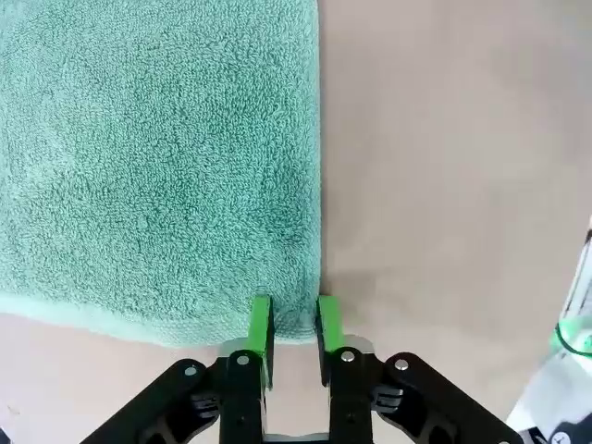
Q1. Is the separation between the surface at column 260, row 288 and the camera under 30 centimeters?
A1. Yep

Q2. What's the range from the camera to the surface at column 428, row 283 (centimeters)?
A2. 15.0 centimeters

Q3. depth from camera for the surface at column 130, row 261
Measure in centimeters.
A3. 15.2 centimeters

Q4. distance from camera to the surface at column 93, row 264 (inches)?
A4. 6.1 inches

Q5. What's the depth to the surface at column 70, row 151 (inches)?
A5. 5.2 inches

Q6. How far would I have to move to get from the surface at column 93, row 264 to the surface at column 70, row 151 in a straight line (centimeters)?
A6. 6.0 centimeters

